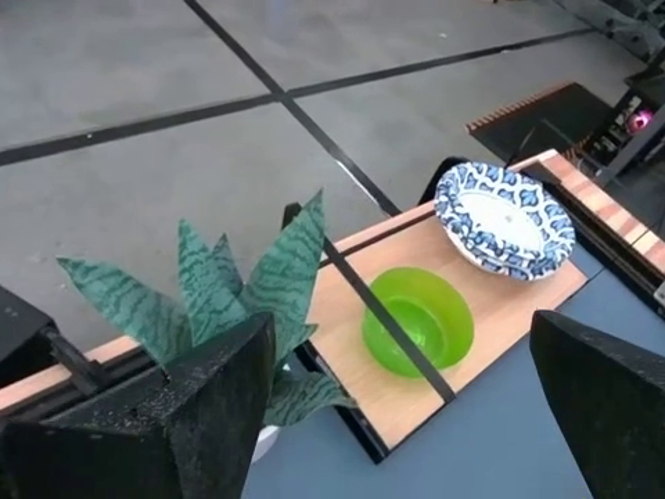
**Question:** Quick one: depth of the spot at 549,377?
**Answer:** Its depth is about 9.4 centimetres.

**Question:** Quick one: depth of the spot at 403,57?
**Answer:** Its depth is about 322.0 centimetres.

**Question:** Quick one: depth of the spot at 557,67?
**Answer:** Its depth is about 403.1 centimetres.

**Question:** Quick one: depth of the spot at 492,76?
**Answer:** Its depth is about 345.1 centimetres.

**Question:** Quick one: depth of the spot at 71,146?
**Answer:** Its depth is about 183.0 centimetres.

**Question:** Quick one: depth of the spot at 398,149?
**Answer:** Its depth is about 244.3 centimetres.

